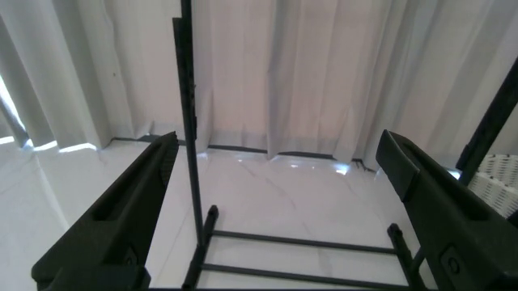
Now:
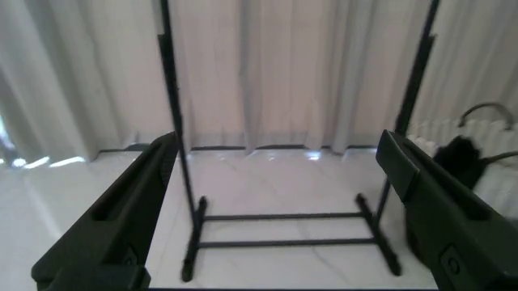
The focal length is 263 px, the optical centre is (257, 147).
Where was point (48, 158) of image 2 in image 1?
[57, 143]
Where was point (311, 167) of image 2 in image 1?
[338, 183]
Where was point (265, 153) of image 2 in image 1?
[287, 160]
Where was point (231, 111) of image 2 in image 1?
[255, 110]
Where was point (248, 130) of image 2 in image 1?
[271, 133]
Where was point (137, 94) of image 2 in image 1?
[155, 82]
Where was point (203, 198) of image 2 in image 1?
[214, 208]
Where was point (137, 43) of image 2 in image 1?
[158, 26]
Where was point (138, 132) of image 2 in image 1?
[154, 122]
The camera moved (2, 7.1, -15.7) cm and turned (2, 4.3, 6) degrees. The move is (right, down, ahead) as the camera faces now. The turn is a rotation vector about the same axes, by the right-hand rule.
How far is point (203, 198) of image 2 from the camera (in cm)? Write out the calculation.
In image 1: (214, 208)
Lens distortion: small
Without the rotation = (214, 208) rotated by (-2, -4.3, -6) degrees = (200, 224)
Parallax in y = 224 − 198 = 26 px
Pixels from centre = 224 − 147 = 77 px
Depth = (focal length × move down − pixels from centre × move ahead) ÷ parallax = (263 × 7.1 − 77 × (-15.7)) ÷ 26 = (1867.3 − (-1208.9)) ÷ 26 = 3076.2 ÷ 26 = 118.3 cm
